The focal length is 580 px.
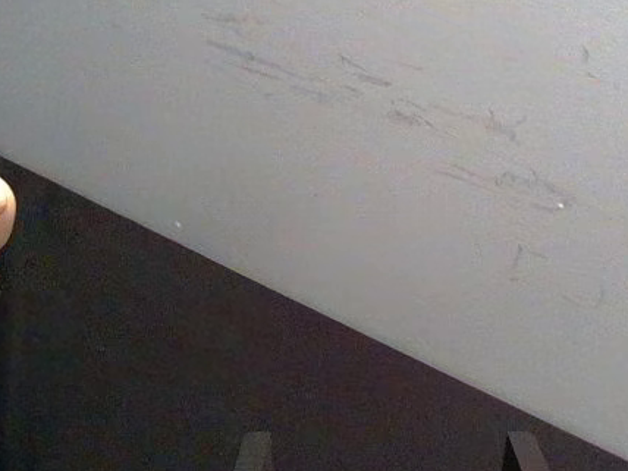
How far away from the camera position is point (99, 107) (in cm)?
47.5

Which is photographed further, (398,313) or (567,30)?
(398,313)

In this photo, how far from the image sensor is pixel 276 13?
0.401 m

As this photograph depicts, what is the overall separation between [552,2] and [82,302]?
1.119 feet

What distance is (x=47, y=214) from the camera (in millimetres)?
451

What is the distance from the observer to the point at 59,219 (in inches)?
17.70

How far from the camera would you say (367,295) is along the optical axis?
1.452 feet

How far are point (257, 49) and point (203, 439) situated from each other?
0.262 metres

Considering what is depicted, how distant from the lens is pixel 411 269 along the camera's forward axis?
0.424 metres

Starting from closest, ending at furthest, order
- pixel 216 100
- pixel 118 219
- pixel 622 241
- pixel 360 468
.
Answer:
pixel 360 468, pixel 622 241, pixel 216 100, pixel 118 219

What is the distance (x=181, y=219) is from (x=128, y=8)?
160 mm

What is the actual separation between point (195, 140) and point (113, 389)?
0.679 feet

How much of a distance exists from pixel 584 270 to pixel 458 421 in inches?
5.30

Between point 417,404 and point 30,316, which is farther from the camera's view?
point 417,404

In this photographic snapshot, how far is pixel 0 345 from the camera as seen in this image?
32.1 cm

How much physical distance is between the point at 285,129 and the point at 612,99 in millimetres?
219

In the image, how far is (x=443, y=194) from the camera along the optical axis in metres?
0.398

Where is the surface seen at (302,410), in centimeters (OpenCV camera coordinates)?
(-0.6, 10.6, 34.7)

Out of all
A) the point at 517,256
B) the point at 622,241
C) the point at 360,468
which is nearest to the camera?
the point at 360,468

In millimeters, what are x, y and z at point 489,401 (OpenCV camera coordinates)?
(129, 122, 411)

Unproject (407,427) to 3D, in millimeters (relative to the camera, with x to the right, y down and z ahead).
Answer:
(59, 123, 359)

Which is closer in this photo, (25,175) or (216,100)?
(216,100)

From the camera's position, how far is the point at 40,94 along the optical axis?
49.1cm
